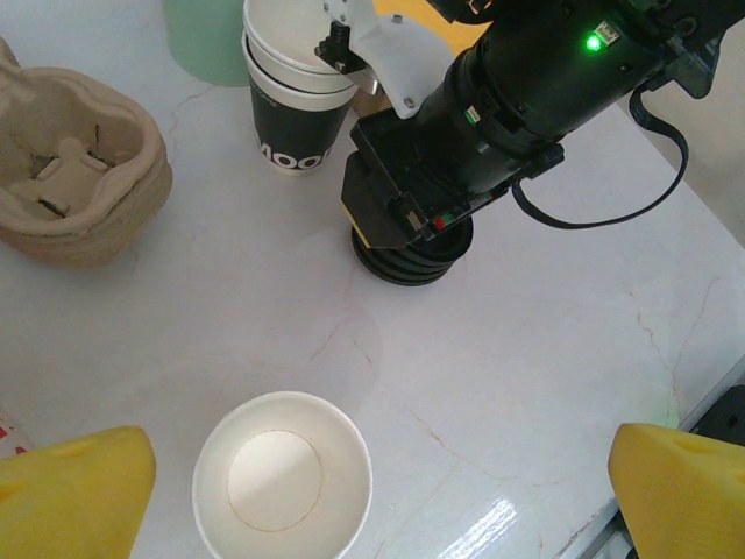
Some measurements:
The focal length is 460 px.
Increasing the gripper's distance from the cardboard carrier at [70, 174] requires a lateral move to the right.
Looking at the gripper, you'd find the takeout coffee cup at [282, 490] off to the left in this shot.
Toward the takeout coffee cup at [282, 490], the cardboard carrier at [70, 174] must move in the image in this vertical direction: down.
